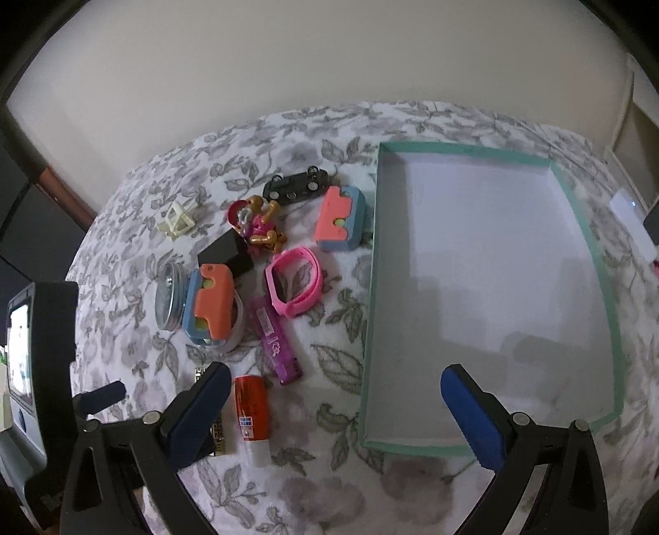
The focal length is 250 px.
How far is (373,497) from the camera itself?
13.7cm

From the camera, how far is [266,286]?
219mm

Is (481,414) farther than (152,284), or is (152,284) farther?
(152,284)

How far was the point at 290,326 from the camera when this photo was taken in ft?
0.690

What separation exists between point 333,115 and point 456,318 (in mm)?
379

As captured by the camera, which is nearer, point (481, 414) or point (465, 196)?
point (481, 414)

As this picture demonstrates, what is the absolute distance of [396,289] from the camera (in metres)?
0.202

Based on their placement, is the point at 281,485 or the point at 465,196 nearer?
the point at 281,485

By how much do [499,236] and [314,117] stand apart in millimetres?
357

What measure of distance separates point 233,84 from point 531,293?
0.608 m

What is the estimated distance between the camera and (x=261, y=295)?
0.754 feet

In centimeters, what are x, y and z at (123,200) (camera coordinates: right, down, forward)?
(-54.4, -23.3, 45.7)

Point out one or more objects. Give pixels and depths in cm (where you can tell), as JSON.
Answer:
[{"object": "black toy car", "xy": [295, 184], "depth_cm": 25.7}, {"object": "small orange-blue case", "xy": [340, 219], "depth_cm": 22.6}, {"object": "black box", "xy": [226, 251], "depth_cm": 22.6}, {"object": "glue stick", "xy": [251, 412], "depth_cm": 16.6}, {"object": "teal tray", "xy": [374, 308]}]

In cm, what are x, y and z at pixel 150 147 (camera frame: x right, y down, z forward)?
(-54.4, -42.6, 51.6)

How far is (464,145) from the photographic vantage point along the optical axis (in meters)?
0.225

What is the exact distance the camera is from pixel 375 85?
33.4cm

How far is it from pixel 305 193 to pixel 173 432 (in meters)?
0.248

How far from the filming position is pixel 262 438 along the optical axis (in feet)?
0.527
